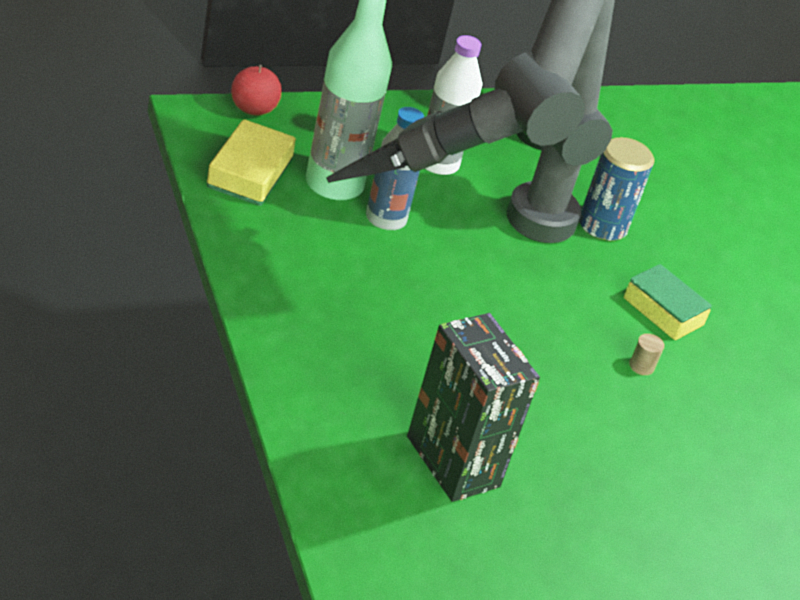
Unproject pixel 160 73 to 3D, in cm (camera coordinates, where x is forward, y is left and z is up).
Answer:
(350.5, 55.5, 52.4)

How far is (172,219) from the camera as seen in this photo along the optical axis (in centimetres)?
312.6

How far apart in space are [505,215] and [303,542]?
0.621 meters

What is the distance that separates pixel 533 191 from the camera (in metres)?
1.907

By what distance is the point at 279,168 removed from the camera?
6.218 feet

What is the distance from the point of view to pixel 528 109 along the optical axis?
1.593m

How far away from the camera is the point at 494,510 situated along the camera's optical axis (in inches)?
61.86

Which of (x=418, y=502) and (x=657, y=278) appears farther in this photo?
(x=657, y=278)

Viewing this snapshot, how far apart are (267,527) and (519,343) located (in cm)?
94.3

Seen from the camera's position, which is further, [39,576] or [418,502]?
[39,576]

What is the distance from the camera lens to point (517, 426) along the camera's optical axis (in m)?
1.530

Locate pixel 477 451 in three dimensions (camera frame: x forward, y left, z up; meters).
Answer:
(1.524, -0.078, -0.153)

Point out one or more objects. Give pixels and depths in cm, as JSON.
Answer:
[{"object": "cylinder", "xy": [646, 354], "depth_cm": 175.3}]

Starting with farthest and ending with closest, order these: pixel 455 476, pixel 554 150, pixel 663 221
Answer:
pixel 663 221 → pixel 554 150 → pixel 455 476

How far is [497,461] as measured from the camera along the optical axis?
155.7 cm

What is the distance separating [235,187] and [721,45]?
2557mm

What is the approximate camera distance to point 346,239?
6.079 ft

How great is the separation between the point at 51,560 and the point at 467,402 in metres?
1.175
